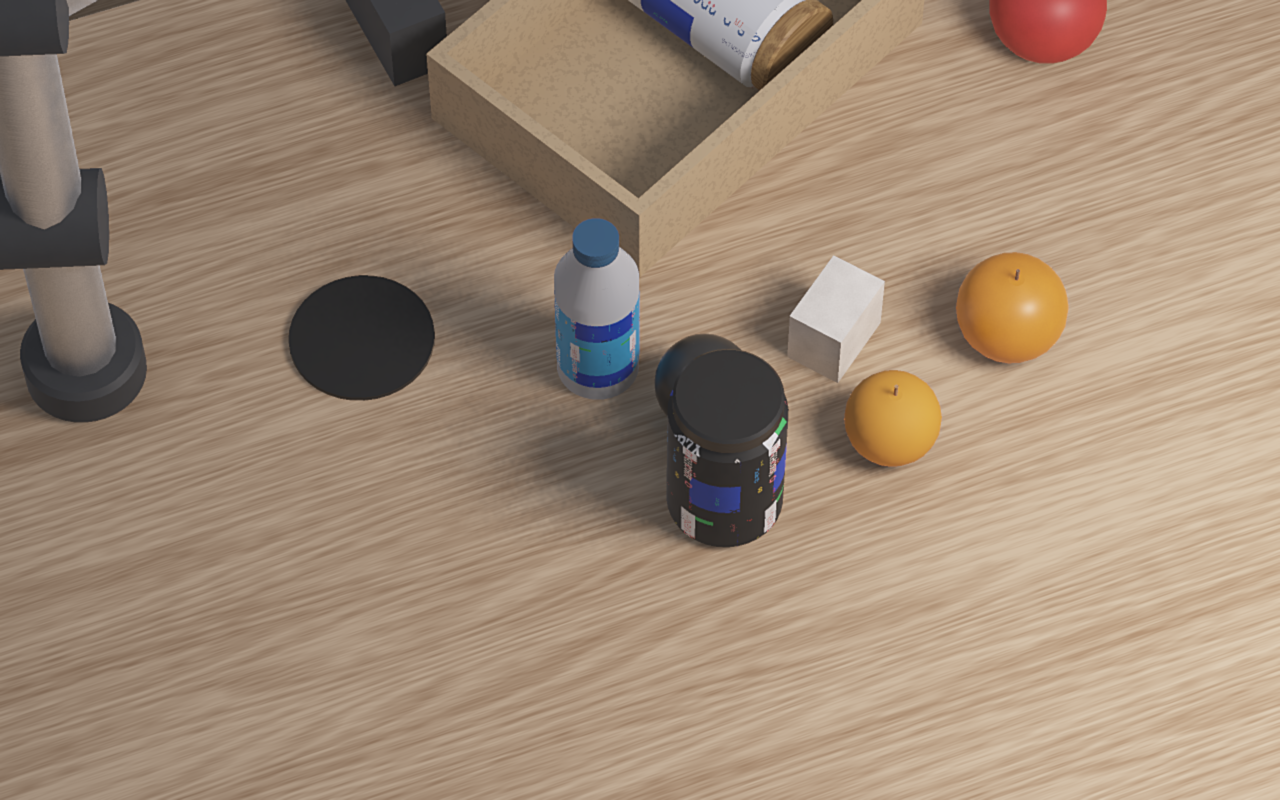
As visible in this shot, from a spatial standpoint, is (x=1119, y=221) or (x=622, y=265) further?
(x=1119, y=221)

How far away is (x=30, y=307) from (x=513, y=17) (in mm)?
393

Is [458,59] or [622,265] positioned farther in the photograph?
[458,59]

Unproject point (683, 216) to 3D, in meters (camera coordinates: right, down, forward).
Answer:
(0.030, -0.126, 2.527)

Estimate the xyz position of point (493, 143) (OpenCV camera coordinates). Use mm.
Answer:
(-102, -178, 2558)

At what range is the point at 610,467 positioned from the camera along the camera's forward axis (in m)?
2.45

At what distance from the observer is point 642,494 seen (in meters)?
2.44

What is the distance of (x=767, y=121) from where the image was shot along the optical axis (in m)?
2.54

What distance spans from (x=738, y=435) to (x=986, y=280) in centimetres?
24.5

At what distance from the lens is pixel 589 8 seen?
104.39 inches

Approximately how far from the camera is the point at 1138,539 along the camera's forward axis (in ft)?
7.95

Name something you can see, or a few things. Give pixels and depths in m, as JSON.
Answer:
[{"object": "block", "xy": [835, 319], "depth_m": 2.453}, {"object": "jar", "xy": [744, 32], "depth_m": 2.553}]

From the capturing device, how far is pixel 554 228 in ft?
8.38

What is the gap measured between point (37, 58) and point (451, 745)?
0.51 meters

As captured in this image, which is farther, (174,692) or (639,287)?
(639,287)

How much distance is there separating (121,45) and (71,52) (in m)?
0.04

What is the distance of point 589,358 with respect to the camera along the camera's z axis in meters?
2.44

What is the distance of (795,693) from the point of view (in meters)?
2.36
